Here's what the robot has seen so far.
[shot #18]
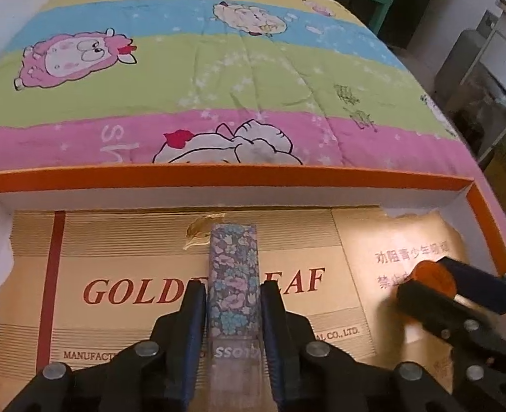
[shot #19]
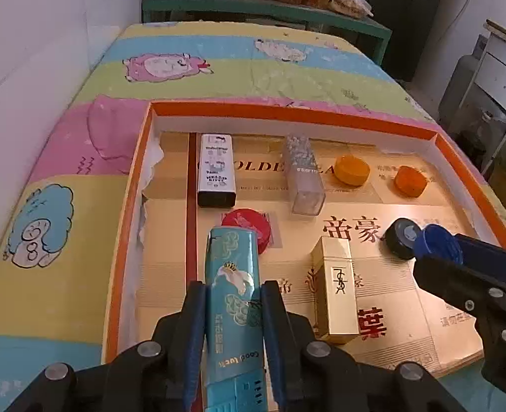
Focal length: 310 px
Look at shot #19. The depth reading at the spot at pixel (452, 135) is 1.319 m.
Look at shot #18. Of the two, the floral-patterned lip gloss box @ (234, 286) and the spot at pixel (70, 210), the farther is the spot at pixel (70, 210).
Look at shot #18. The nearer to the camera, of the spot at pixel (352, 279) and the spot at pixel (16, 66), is the spot at pixel (352, 279).
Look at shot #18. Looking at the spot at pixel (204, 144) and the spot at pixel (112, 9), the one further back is the spot at pixel (112, 9).
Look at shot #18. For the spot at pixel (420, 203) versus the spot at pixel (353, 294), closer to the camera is the spot at pixel (353, 294).
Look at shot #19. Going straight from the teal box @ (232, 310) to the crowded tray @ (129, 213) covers 0.088 m.
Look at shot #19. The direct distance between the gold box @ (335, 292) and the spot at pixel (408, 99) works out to 0.406 m.
